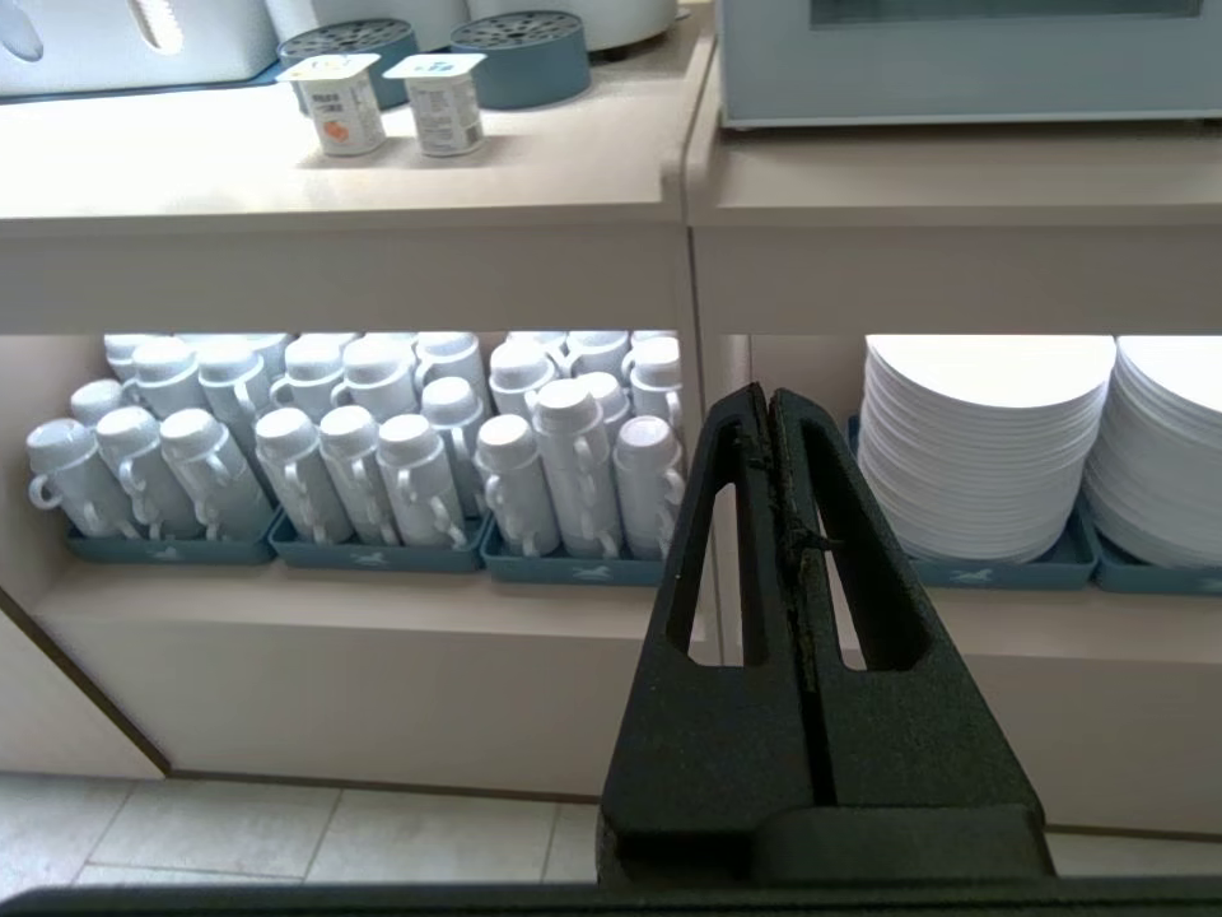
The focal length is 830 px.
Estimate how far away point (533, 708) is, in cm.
100.1
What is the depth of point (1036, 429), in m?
0.778
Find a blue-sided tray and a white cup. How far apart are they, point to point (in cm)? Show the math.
Blue-sided tray: pixel (251, 552), depth ≈ 98.4 cm
White cup: pixel (284, 431), depth ≈ 91.6 cm
Offset across the image ≈ 16.0 cm
Depth offset = 98.4 - 91.6 = 6.8 cm
Total distance = √(offset across the image² + depth offset²) = √(16.0² + 6.8²) = 17.4 cm
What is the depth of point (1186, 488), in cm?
82.0
